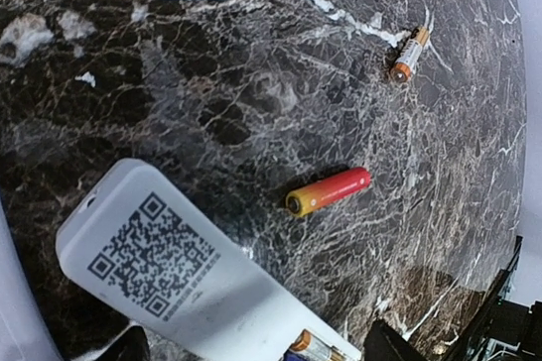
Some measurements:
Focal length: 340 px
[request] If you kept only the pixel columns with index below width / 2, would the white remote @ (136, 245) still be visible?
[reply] yes
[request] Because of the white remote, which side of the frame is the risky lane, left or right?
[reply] left
